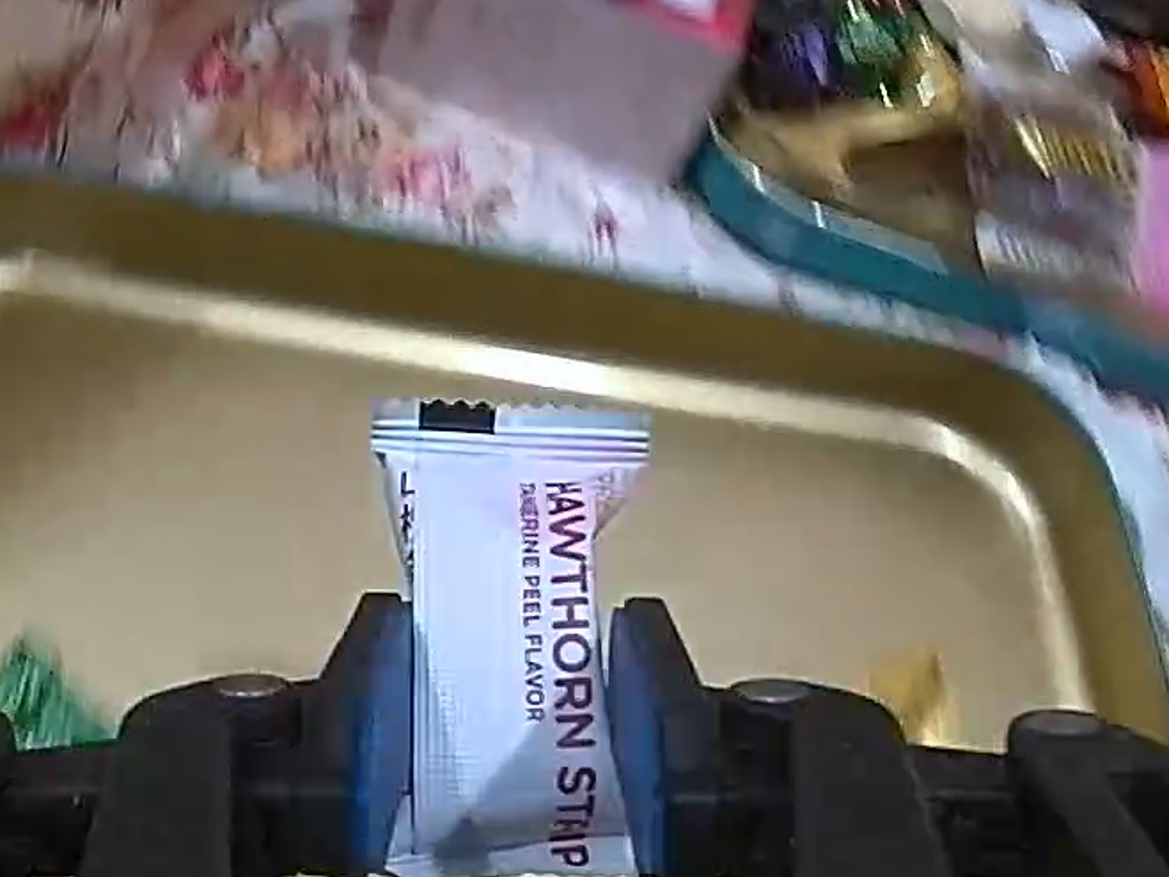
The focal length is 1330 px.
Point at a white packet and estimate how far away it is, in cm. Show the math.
Position in the image: (495, 496)
Edges: (509, 407), (509, 874)
Apparent size = 874 - 407 = 467 px
Actual size ≈ 5.0 cm
Distance from the camera = focal length · actual size / apparent size = 1330 · 5.0 / 467 = 14.2 cm
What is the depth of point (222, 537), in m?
0.275
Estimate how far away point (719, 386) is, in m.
0.334
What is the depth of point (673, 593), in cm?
29.5
